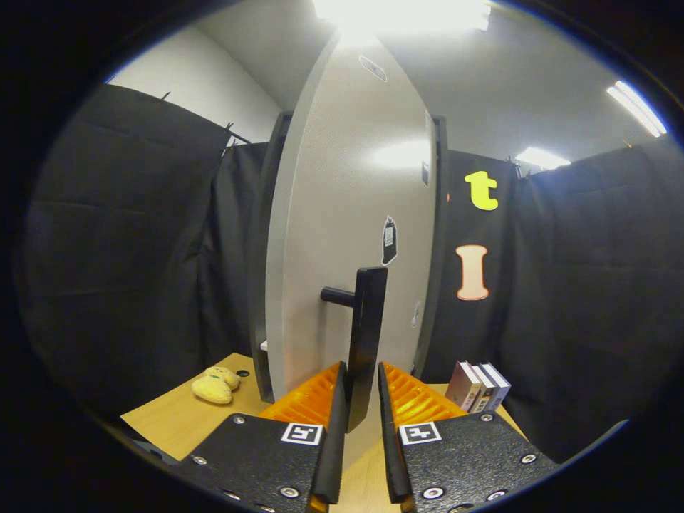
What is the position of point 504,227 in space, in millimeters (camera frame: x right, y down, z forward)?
(926, -205, 1105)

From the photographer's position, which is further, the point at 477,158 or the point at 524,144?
the point at 524,144

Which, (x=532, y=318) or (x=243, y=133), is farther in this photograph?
(x=243, y=133)

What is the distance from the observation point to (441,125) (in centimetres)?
38.7

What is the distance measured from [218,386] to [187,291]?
651 mm

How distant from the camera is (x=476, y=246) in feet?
3.675

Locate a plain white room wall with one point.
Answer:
(191,85)

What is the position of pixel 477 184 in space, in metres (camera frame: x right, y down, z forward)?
(0.819, -0.524, 1.210)

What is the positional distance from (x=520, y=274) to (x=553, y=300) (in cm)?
26.1

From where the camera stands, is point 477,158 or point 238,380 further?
point 477,158

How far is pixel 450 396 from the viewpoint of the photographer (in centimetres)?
53.8

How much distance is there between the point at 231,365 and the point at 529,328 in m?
1.360

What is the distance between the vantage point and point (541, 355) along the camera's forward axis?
66.9 cm

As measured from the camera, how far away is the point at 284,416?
0.079 meters

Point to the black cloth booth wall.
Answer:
[126, 249]

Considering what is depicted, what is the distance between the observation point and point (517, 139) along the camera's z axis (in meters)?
1.968

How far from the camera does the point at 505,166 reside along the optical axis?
1.193m

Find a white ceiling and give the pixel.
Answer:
(518,85)

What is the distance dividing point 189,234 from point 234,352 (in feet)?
2.387

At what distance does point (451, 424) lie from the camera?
0.057 metres
